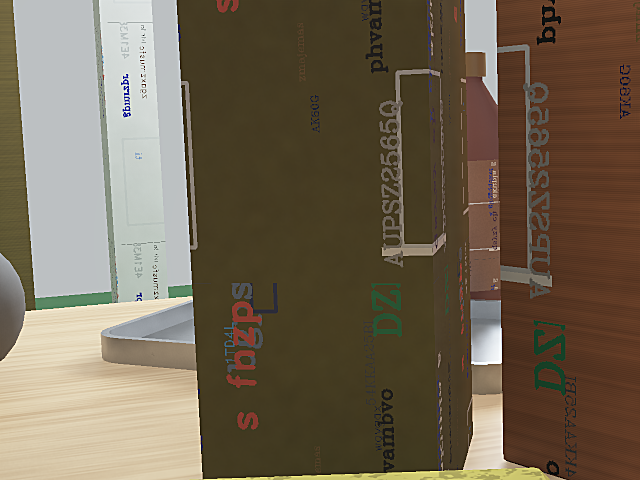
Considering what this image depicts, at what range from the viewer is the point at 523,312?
30.6cm

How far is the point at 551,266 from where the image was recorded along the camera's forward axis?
0.296 meters

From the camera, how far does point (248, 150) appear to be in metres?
0.252

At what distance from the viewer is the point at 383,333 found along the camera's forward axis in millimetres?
250

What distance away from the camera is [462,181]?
316mm

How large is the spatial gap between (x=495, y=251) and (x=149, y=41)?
1.219 meters

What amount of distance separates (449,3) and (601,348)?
0.355ft

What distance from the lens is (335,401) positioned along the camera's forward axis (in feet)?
0.837

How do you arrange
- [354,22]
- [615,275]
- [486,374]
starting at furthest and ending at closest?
[486,374] > [615,275] > [354,22]

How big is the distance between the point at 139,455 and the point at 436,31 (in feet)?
0.583

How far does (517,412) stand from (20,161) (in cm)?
175.2

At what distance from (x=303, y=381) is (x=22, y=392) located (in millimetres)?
211

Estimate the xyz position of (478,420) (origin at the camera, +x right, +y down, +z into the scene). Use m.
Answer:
(0.058, 0.066, 0.362)

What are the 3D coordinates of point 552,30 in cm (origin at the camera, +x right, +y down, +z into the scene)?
(6.7, -6.1, 28.7)

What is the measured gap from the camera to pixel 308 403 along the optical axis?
0.843 ft

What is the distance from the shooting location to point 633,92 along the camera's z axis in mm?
268

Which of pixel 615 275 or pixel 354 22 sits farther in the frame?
pixel 615 275

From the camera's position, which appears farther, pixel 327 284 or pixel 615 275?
pixel 615 275

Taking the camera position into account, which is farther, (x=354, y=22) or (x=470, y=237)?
(x=470, y=237)

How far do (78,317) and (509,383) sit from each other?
34.0cm

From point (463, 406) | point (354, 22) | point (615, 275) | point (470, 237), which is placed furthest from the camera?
point (470, 237)

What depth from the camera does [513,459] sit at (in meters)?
0.316

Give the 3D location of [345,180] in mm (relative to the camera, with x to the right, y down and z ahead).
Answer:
(6, -15, 247)
